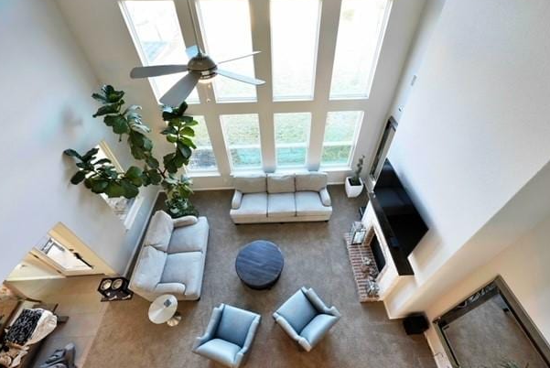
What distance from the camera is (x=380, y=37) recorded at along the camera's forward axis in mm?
4236

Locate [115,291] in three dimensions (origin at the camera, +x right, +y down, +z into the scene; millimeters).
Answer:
(-2830, 1914, 4677)

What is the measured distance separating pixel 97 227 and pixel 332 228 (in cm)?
439

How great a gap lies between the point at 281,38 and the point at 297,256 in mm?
3961

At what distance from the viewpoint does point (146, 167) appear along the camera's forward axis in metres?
4.96

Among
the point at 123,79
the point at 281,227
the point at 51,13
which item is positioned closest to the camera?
the point at 51,13

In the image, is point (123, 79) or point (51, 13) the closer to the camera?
point (51, 13)

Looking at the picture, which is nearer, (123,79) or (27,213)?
(27,213)

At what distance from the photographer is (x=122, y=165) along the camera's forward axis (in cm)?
526

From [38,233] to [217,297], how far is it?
2729 millimetres

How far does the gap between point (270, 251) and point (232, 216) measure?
50.2 inches

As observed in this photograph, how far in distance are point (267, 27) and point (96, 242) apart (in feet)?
14.6

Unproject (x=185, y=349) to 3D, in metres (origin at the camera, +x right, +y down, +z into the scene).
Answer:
(-1.40, 2.58, 4.07)

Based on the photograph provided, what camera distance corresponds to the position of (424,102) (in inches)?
124

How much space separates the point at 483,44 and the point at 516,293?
7.97ft

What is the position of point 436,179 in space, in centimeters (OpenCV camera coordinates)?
(185, -5, 290)

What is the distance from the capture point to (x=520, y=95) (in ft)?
6.25

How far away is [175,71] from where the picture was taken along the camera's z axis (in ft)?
7.85

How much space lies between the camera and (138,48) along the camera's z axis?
432 cm

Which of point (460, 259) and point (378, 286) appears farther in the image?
point (378, 286)

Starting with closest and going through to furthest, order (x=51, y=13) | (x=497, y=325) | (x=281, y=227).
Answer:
(x=497, y=325), (x=51, y=13), (x=281, y=227)

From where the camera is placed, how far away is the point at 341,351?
3.95m

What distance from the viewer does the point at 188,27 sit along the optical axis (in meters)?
4.03
